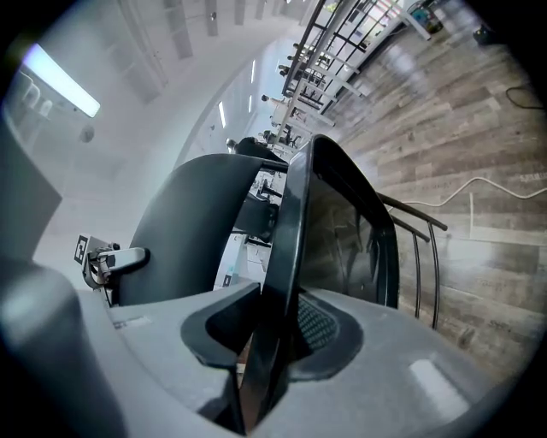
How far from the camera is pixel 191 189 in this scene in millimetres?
201

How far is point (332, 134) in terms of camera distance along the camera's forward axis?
1619 mm

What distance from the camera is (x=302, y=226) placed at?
0.103 m

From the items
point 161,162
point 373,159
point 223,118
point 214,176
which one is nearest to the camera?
point 214,176

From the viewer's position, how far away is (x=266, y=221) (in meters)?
1.528

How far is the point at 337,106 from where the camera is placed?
5.381ft

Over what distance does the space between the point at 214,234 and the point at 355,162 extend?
4.314ft

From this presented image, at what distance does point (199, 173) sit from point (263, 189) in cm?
123.1

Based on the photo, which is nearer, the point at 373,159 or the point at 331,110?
the point at 373,159

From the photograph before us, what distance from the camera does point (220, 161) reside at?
23.4 centimetres

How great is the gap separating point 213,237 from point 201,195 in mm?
75

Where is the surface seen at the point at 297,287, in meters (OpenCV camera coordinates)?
(0.017, 0.052, 0.092)

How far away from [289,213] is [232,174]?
167 millimetres

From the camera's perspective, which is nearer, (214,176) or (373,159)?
(214,176)

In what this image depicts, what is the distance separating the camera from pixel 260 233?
1.500 metres

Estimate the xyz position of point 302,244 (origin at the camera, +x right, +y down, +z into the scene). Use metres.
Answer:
(0.021, 0.019, 0.100)

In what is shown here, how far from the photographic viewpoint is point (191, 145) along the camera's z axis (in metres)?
1.803

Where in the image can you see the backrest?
(189, 223)
